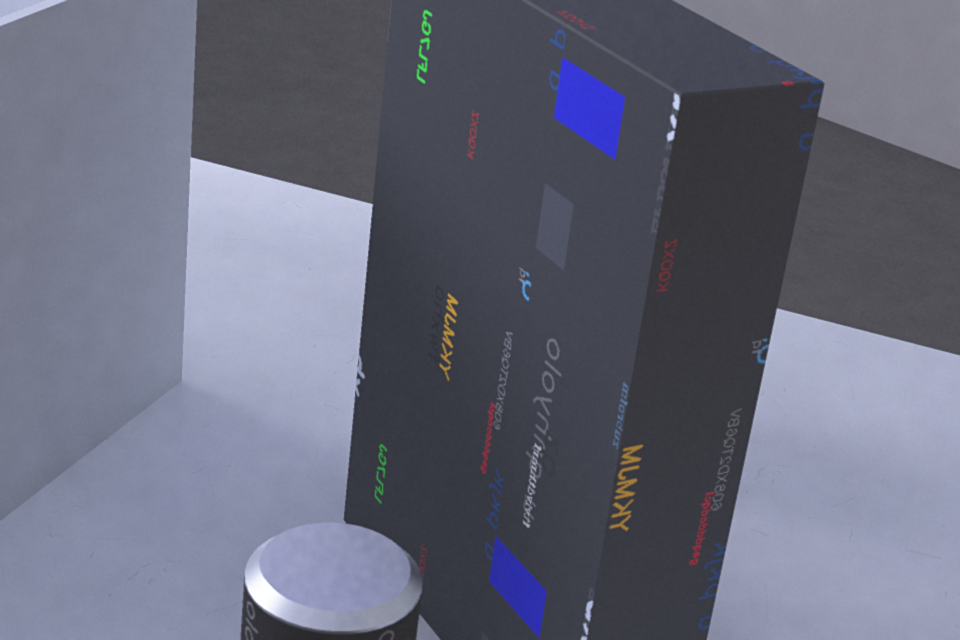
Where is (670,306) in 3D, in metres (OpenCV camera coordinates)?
(0.061, -0.004, 0.557)

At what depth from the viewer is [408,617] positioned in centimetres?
51.3

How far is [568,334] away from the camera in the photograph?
1.944 ft

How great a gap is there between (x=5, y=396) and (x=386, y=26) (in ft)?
10.337

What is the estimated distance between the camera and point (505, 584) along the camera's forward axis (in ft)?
2.152

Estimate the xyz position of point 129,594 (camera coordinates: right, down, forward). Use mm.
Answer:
(-143, 112, 716)

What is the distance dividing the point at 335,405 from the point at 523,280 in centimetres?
27.7

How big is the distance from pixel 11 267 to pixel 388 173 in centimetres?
15.8

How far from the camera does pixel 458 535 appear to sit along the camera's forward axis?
68.4 centimetres

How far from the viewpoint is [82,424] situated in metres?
0.794

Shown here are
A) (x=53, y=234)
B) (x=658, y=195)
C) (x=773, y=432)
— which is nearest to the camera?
(x=658, y=195)

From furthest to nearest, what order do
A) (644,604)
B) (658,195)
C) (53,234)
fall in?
(53,234) > (644,604) > (658,195)

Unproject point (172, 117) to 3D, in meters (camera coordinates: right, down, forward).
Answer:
(-0.140, -0.092, 0.794)

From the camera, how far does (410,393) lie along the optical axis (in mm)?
704

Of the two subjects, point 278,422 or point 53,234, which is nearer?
point 53,234

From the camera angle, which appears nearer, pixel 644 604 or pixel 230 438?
pixel 644 604

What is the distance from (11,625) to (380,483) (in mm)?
160

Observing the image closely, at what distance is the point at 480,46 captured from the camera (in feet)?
2.027

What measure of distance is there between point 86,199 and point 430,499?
197mm

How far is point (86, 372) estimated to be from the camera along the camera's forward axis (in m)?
0.785

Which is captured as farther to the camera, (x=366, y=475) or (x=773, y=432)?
(x=773, y=432)

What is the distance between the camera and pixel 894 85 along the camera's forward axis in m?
3.461

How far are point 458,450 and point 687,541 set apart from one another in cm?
10.5
